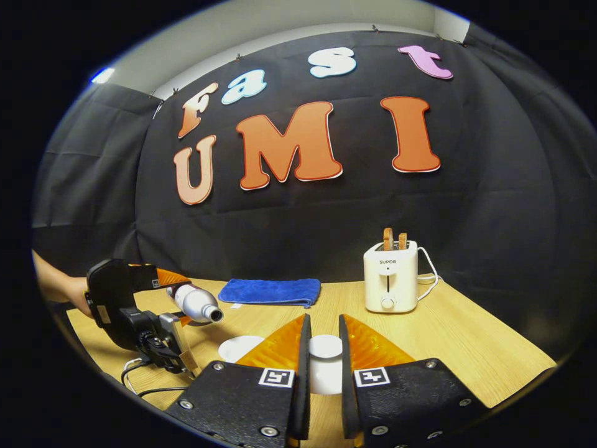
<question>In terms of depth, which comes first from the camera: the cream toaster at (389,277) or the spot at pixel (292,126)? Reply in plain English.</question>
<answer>Comparing how far the cream toaster at (389,277) and the spot at pixel (292,126) are from the camera, the nearer is the cream toaster at (389,277).</answer>
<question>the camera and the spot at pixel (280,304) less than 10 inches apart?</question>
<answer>No</answer>
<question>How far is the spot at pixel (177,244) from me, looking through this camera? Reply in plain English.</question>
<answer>From the lens, the spot at pixel (177,244) is about 831 millimeters away.</answer>
